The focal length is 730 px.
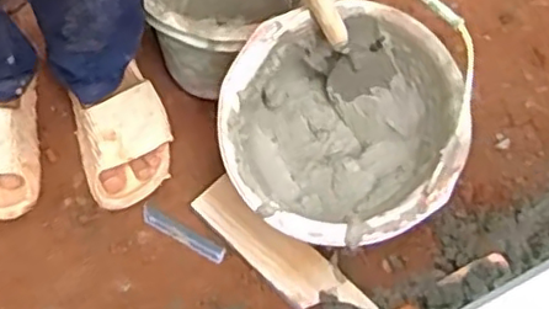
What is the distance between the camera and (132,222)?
0.999 meters

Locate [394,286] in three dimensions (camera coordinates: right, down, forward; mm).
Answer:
(156, 174, 1002)

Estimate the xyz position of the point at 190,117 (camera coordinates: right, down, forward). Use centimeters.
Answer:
(-12.3, -5.4, 105.6)

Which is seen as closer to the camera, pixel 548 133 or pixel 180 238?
pixel 180 238

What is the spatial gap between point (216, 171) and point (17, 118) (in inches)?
11.14

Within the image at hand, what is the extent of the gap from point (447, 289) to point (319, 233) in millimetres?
197

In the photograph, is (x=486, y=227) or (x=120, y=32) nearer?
(x=120, y=32)

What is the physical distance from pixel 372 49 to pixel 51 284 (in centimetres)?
52.4

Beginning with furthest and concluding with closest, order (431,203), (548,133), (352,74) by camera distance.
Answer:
1. (548,133)
2. (352,74)
3. (431,203)

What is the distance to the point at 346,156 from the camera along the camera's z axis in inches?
38.70

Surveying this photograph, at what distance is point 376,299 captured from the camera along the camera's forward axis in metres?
0.986

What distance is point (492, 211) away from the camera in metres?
1.041

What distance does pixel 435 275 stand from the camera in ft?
3.353

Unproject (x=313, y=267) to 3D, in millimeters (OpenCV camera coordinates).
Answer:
(49, 150, 991)

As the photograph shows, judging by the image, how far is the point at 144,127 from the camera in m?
0.996

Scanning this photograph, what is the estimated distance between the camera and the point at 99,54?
92.4 centimetres

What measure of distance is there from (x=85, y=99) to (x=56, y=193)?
5.69 inches

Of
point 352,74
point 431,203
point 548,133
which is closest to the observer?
point 431,203

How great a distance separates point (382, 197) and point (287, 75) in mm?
206

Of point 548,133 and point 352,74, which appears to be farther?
point 548,133

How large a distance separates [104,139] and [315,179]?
0.287 meters

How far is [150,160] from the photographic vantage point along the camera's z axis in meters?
1.007

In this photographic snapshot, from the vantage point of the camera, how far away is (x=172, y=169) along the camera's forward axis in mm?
1025
